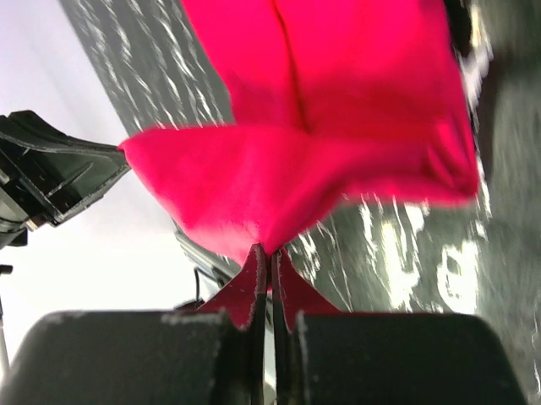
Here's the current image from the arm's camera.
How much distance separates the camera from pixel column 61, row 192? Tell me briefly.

Pixel column 61, row 192 sits about 28.6 cm away.

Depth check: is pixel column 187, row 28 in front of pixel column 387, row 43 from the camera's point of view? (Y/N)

N

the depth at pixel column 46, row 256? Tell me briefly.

Looks like 74.7 cm.

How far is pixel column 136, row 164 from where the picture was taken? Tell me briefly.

Maybe 25.0 cm.

